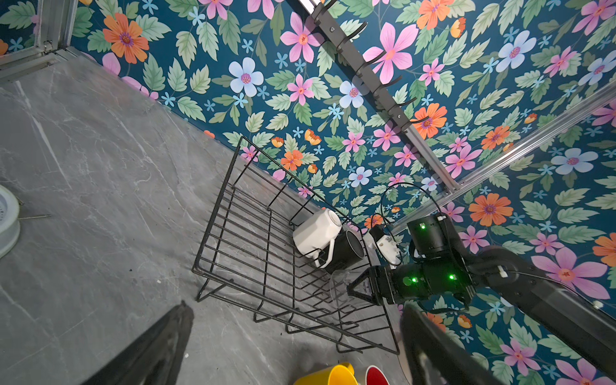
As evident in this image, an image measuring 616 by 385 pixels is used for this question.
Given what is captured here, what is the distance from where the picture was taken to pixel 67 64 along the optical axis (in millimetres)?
429

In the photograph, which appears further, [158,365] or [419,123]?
[419,123]

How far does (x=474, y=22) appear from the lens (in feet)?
1.71

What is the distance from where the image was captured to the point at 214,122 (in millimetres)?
625

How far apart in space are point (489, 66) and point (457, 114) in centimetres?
12.8

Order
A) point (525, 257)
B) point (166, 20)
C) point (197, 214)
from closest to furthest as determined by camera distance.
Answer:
point (197, 214)
point (166, 20)
point (525, 257)

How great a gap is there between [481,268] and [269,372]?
0.37m

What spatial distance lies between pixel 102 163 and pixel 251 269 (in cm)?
31.7

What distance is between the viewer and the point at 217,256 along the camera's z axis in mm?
412

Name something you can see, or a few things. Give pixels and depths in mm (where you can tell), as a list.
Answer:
- black mug (346, 249): 546 mm
- clear glass (338, 286)
- white mug (314, 235): 523 mm

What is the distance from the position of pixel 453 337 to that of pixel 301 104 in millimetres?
856

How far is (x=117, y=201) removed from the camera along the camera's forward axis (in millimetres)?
347

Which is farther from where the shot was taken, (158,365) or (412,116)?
(412,116)

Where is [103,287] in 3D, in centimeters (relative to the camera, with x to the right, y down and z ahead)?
(-24.6, 11.0, 27.5)

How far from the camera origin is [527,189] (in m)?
0.72

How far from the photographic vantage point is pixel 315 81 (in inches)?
23.03

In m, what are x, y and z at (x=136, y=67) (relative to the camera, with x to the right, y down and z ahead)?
(-0.385, -0.291, 0.522)

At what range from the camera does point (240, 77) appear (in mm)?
560
